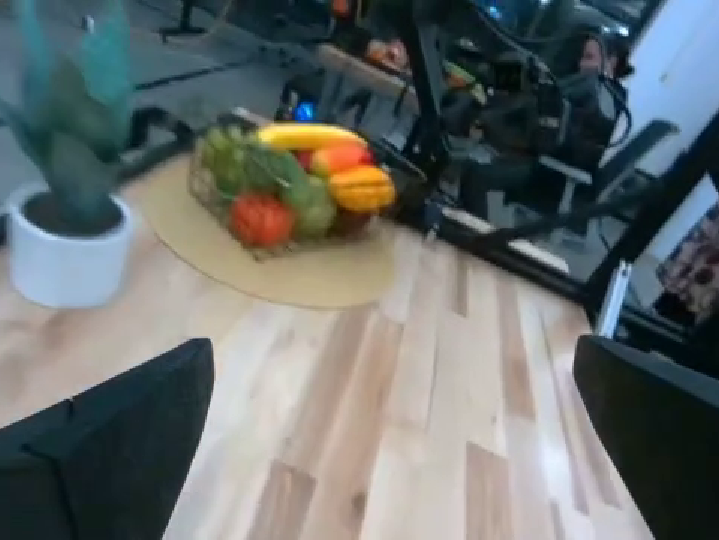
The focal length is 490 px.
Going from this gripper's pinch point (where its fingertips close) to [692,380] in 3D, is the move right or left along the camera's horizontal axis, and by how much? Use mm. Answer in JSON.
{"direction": "right", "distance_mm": 47}

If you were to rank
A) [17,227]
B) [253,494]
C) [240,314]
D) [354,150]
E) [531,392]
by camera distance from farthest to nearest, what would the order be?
[354,150]
[531,392]
[240,314]
[17,227]
[253,494]

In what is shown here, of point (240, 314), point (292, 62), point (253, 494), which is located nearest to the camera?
point (253, 494)

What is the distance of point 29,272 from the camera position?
40.1cm

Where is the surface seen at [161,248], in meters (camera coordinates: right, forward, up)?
(-0.225, 0.543, 0.024)

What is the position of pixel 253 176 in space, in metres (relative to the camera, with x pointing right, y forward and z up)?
(-0.131, 0.596, 0.115)

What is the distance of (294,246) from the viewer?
0.659 meters

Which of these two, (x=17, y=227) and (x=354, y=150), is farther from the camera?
(x=354, y=150)

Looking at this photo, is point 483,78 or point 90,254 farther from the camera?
point 483,78

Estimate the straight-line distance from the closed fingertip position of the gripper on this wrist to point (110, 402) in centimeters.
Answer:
5.9

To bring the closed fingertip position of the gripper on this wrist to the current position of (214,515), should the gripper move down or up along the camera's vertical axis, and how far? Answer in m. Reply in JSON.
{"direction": "down", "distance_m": 0.150}

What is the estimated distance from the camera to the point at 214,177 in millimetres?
627

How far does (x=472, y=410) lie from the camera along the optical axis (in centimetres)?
53.3

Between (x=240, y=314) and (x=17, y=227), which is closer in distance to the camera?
(x=17, y=227)

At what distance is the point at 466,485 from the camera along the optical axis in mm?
442

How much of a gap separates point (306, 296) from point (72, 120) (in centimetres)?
31.6

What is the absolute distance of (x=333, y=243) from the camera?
0.707 meters

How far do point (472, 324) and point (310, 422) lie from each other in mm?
325

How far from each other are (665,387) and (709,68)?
202.97 inches

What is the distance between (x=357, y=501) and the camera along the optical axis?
384mm

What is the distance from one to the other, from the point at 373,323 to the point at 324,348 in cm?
9.4

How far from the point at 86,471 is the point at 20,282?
432 millimetres

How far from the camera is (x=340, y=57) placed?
6.701 feet

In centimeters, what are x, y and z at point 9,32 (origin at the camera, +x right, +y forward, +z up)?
(-222.9, 302.9, 151.1)

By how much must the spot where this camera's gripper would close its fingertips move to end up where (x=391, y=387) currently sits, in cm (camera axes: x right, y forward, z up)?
(2.5, 40.0, -10.3)

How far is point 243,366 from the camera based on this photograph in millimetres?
452

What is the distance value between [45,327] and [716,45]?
5154mm
